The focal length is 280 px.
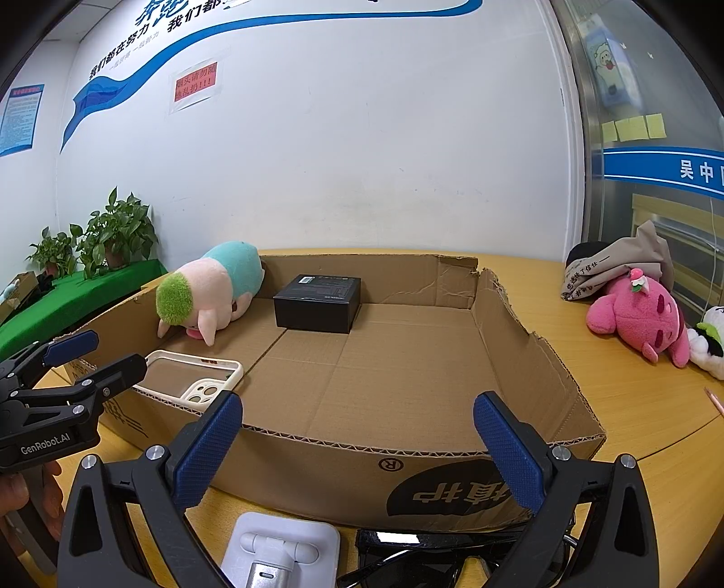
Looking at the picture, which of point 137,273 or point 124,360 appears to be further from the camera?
point 137,273

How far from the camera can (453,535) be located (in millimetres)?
104

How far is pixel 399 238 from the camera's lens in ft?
2.804

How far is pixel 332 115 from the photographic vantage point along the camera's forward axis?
2.335ft

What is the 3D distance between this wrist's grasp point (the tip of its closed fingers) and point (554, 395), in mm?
131

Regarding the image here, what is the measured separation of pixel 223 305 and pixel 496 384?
331 millimetres

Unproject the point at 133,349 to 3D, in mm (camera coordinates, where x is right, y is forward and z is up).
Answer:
(-286, 267, -48)

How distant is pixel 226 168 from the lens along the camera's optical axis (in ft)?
2.695

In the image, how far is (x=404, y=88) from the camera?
2.110 feet

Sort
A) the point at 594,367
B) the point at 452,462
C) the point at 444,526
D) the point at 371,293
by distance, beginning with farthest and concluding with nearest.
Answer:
the point at 371,293
the point at 594,367
the point at 444,526
the point at 452,462

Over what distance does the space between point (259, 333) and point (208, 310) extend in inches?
3.00

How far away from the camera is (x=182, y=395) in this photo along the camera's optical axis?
0.748 ft

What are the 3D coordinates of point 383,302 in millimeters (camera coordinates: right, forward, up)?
(38, 429, 14)

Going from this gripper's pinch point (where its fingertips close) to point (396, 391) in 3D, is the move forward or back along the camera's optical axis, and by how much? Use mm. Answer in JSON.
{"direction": "forward", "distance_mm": 117}

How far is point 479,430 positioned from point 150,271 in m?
1.312

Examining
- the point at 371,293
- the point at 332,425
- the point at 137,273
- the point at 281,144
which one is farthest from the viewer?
the point at 137,273

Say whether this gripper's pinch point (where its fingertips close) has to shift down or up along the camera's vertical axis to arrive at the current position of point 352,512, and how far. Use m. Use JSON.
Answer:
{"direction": "down", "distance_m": 0.071}

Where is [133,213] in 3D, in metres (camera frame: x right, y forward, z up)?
(-0.924, 0.815, 0.405)

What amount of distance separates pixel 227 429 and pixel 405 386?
0.188m

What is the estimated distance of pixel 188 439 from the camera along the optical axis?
69mm

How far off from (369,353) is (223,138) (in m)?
0.958

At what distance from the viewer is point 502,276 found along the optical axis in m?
0.599

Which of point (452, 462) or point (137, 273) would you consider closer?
point (452, 462)

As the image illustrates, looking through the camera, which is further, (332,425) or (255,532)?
(332,425)

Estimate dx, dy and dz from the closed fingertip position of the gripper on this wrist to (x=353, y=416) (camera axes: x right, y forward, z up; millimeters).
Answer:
(-5, 89, -49)

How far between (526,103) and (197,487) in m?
1.072

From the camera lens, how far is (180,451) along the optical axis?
0.063 m
